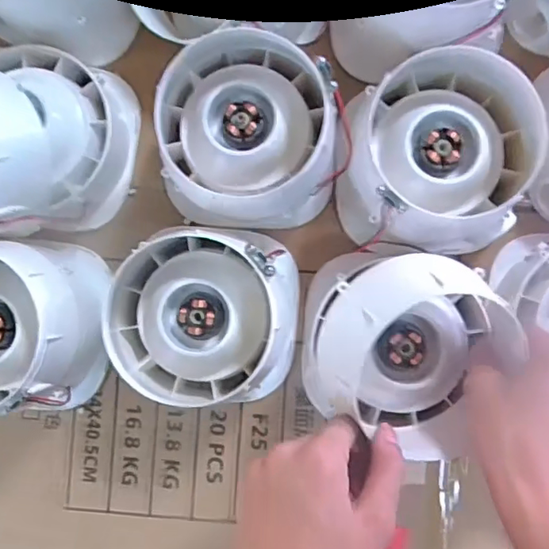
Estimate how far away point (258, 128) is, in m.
0.363
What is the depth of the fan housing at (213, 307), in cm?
41.2
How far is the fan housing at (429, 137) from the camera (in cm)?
41.3
